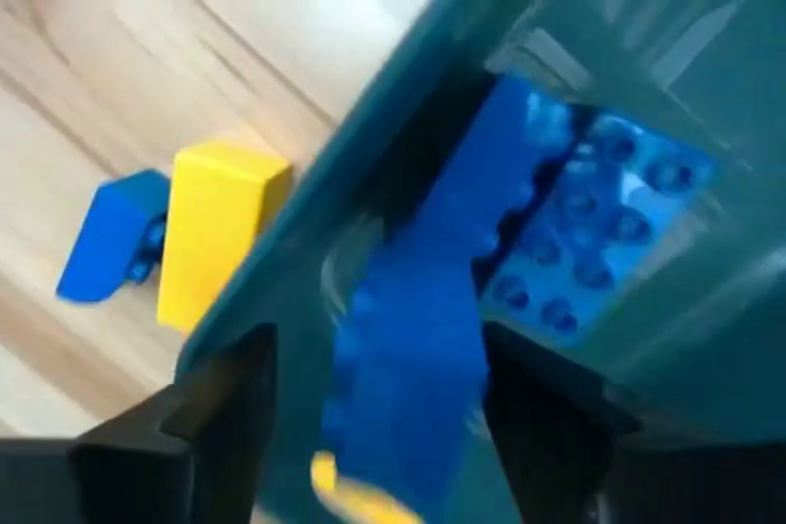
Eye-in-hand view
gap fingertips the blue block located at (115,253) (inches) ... 4
